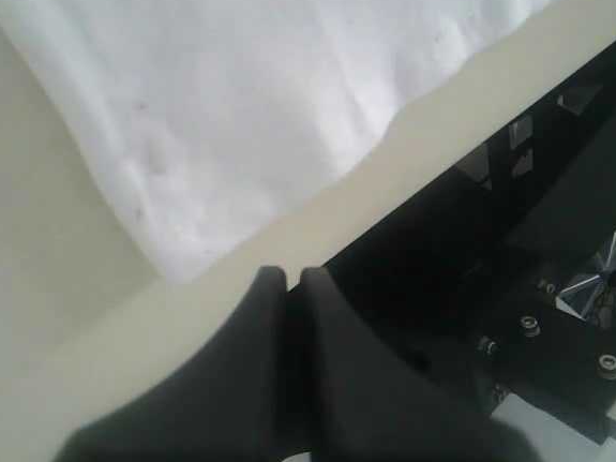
When the spot at (434,153) and the spot at (573,194) are compared by distance to the camera, the closer is the spot at (434,153).
The estimated depth of the spot at (19,348) from the camera is 7 inches.
The actual distance between the spot at (573,194) and the spot at (137,114) is close to 14 inches.
Between the spot at (137,114) and the spot at (303,45), the one that comes first in depth is the spot at (137,114).
Looking through the camera, the spot at (173,323) is about 8 inches away.
From the lens, the spot at (442,23) is about 9 inches away.
Straight-line distance, the spot at (19,348) to the spot at (434,153): 8 inches.
